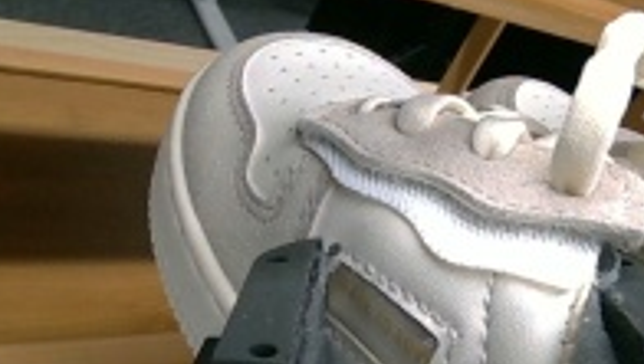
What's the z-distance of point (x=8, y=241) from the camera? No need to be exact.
12 inches

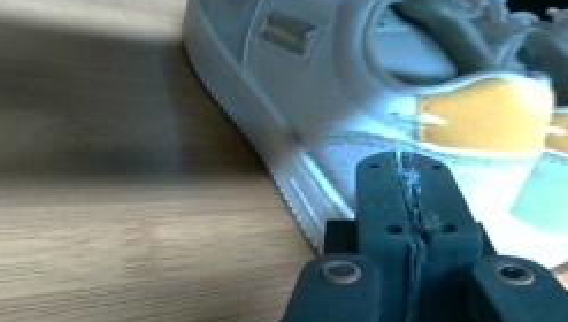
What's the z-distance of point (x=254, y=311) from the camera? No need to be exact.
5 inches

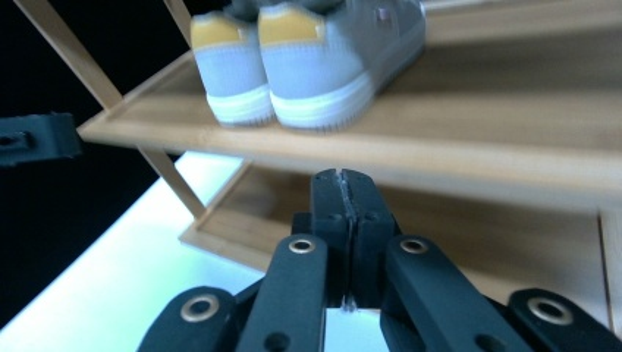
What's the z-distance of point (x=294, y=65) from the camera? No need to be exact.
7 inches

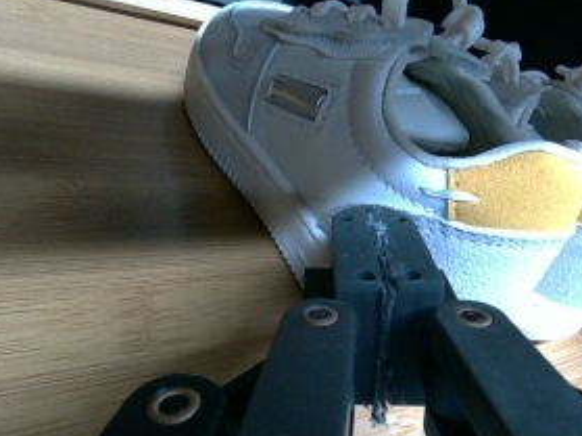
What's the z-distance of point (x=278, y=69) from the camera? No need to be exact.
6 inches

